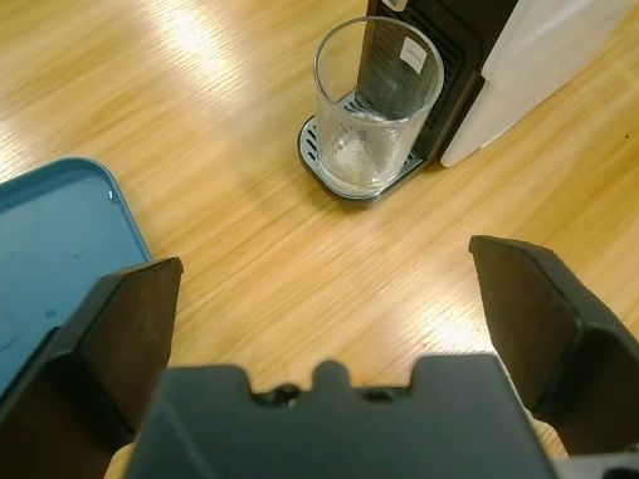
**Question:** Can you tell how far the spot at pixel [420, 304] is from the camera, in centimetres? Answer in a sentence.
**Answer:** The depth is 28 centimetres.

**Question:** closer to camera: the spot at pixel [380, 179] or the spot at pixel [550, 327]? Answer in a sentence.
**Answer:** The spot at pixel [550, 327] is the nearer one.

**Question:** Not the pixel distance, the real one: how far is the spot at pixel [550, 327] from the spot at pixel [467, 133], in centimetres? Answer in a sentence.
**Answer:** It comes to 23 centimetres.

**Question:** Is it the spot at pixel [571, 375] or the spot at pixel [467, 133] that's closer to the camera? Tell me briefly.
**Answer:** the spot at pixel [571, 375]

